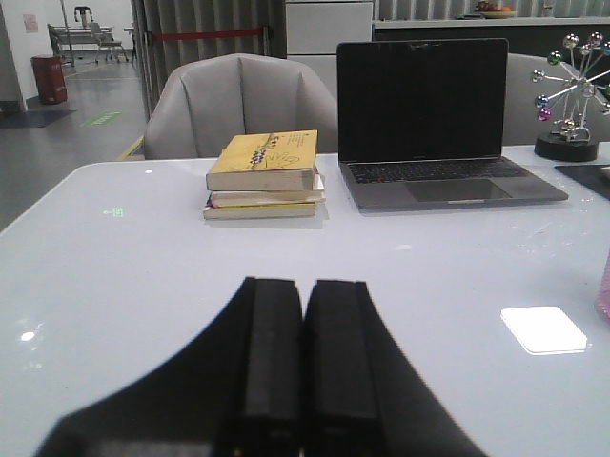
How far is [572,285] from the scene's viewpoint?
1.552 ft

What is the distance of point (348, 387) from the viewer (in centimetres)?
7.6

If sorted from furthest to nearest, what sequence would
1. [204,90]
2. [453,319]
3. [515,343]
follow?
[204,90] > [453,319] > [515,343]

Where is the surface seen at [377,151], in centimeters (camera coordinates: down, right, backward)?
(-10.0, 12.9, -83.7)

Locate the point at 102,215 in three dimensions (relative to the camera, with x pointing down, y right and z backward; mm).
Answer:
(11, -281, -650)

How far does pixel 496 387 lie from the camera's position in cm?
34.9

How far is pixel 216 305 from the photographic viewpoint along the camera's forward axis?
17.75 inches

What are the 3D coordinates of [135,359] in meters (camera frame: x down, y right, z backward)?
(0.124, -0.138, -0.383)

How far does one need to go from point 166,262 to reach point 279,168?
0.191 meters

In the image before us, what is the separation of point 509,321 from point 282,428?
0.400 m

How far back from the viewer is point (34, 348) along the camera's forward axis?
399 millimetres

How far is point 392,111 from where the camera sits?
823mm

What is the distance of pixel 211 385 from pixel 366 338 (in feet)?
0.103

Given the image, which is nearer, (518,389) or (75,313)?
(518,389)

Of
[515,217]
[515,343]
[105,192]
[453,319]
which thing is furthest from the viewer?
[105,192]

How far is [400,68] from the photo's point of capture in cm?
80.7

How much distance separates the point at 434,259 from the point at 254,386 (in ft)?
1.550

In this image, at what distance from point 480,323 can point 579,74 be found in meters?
0.658

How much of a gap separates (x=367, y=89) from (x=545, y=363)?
1.814 ft

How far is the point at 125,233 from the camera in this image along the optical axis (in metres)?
0.599

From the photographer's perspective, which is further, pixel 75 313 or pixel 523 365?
pixel 75 313

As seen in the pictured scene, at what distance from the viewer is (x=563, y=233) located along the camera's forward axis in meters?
0.580
